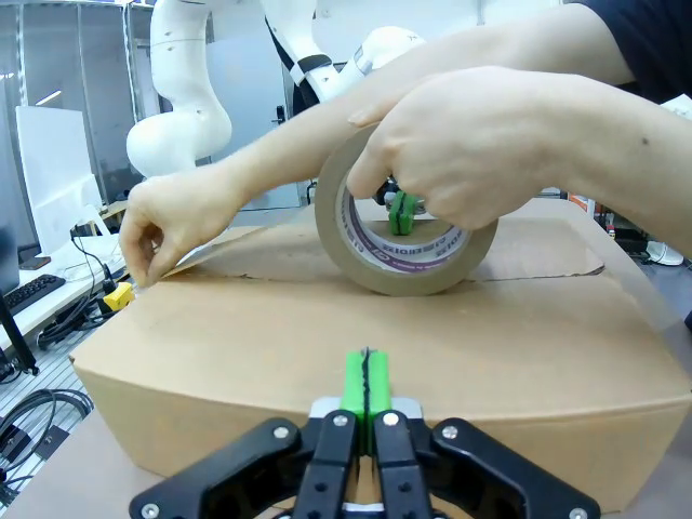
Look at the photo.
Find the difference in distance from the camera, the tape roll near column 406, row 254 versus the spot at pixel column 574, row 315.
~6.9 centimeters

Is the spot at pixel column 182, row 473 or is the spot at pixel column 235, row 48 the farther one from the camera?
the spot at pixel column 235, row 48

Estimate the distance from the camera to the spot at pixel column 483, row 310.
~21.3 centimeters

